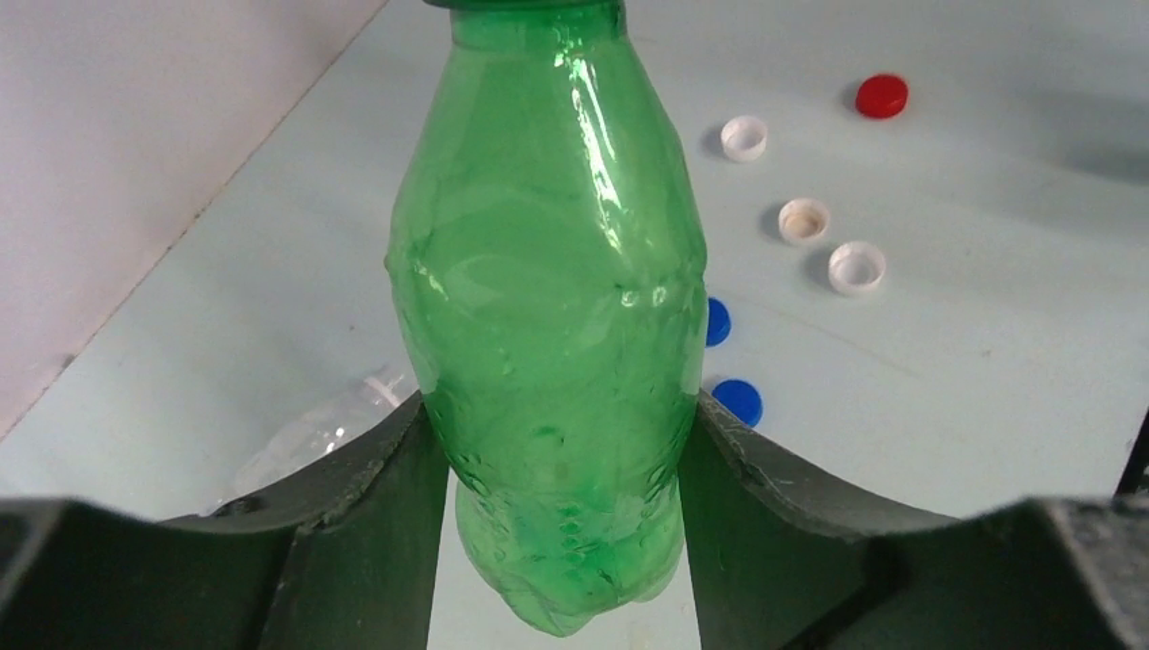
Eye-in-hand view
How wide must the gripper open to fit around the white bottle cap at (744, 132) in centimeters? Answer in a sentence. That'd be about 3.1 centimetres.
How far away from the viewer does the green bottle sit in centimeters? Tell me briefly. Around 8.3 centimetres.
